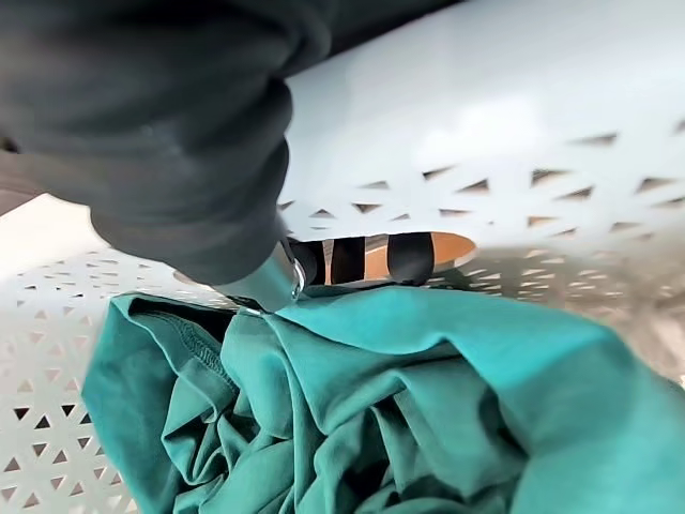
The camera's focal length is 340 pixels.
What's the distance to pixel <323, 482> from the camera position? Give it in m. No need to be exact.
0.10 metres

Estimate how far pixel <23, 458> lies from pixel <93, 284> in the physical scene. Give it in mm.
91 millimetres

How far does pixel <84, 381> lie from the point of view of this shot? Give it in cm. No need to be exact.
17 centimetres

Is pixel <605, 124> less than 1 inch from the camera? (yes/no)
no

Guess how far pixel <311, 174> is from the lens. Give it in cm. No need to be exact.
6 centimetres

